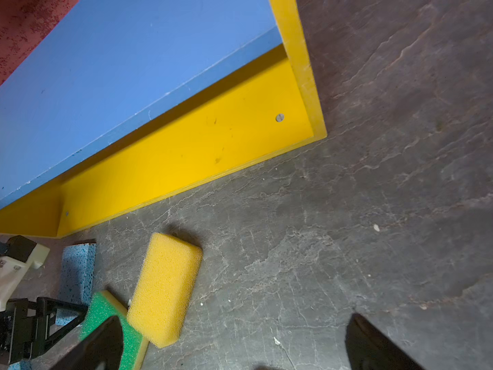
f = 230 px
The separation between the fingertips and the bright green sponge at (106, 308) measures 30.5 centimetres.
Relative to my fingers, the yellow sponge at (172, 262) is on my left.
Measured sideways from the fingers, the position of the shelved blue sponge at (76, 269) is 26.5 centimetres to the left.
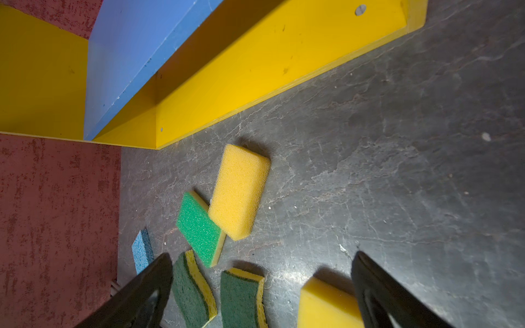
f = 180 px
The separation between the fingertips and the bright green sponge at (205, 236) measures 22.8 centimetres.
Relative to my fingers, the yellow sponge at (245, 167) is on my left.
